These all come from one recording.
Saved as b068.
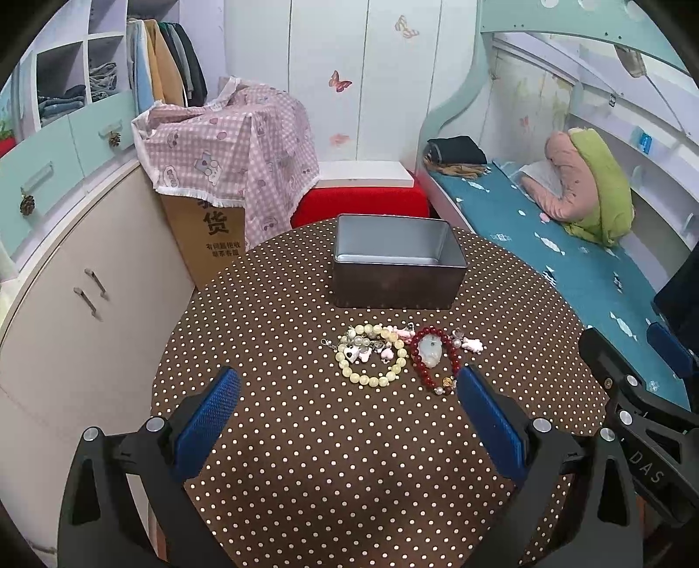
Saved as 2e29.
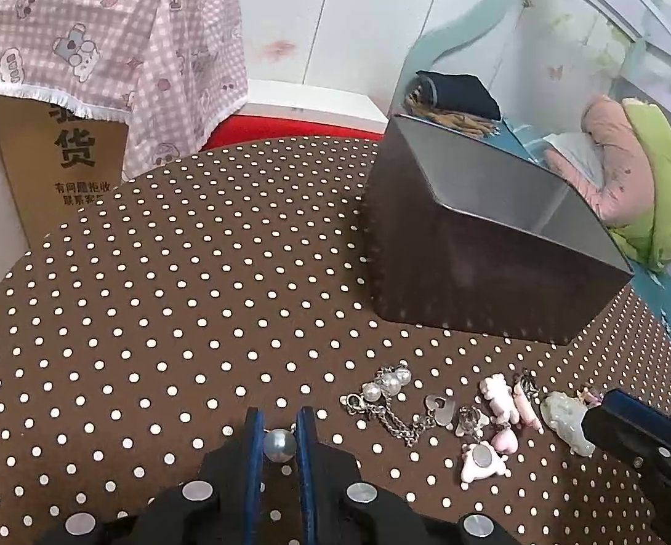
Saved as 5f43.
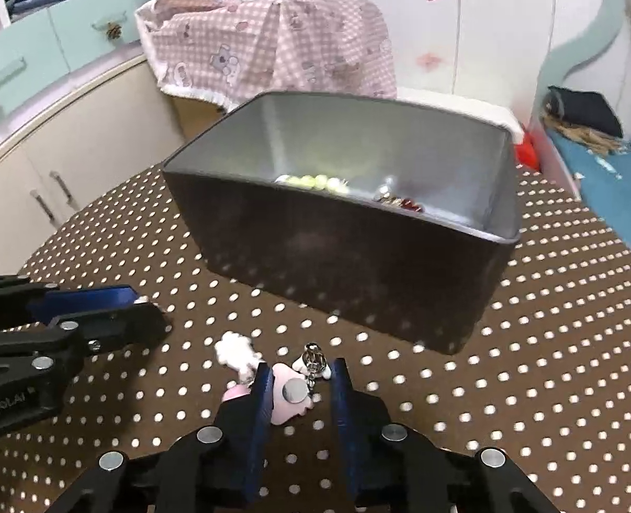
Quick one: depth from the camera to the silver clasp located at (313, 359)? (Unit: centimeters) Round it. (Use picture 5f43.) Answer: about 13 cm
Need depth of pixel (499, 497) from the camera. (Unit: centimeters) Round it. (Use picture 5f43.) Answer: about 4 cm
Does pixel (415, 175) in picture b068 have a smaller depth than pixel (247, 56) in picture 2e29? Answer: no
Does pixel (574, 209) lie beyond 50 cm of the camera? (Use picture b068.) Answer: yes
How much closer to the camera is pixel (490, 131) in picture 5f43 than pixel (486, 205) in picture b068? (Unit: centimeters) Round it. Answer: 99 cm
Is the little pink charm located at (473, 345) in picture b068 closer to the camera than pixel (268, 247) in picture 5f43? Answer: no
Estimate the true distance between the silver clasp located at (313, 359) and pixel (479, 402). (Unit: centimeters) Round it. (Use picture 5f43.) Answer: about 7 cm
